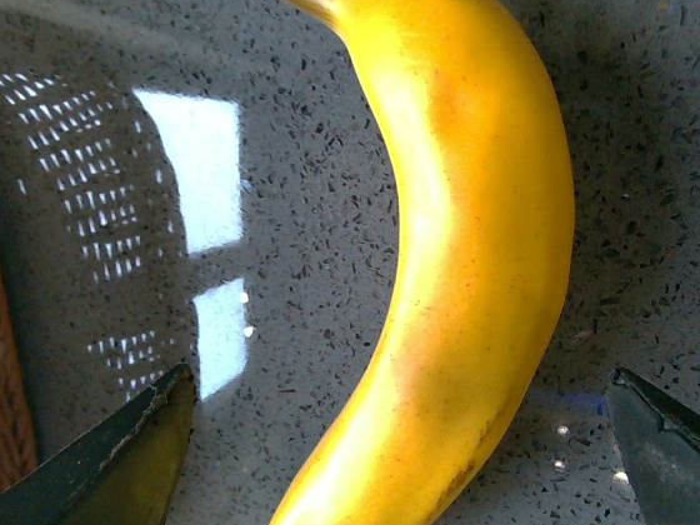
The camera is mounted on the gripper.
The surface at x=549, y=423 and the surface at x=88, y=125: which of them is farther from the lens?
The surface at x=88, y=125, by depth.
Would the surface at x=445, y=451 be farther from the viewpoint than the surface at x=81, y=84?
no
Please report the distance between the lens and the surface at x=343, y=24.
Close to 11.4 cm.
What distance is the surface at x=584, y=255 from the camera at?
12.8 cm or so.
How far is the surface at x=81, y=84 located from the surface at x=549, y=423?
Close to 19.2 cm.
